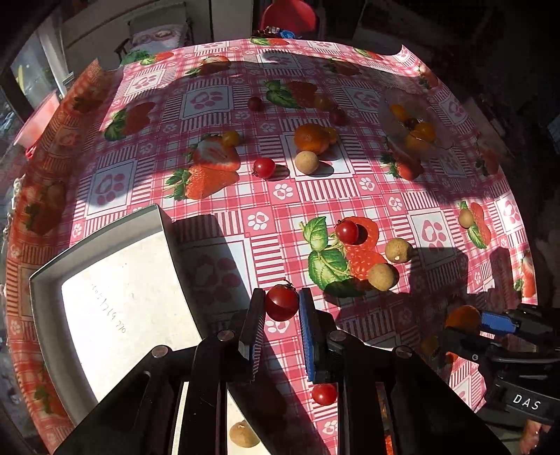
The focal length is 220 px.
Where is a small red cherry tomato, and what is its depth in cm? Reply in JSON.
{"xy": [263, 168], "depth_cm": 20.0}
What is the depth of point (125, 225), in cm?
15.3
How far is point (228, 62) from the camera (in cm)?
28.3
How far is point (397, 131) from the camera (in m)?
0.23
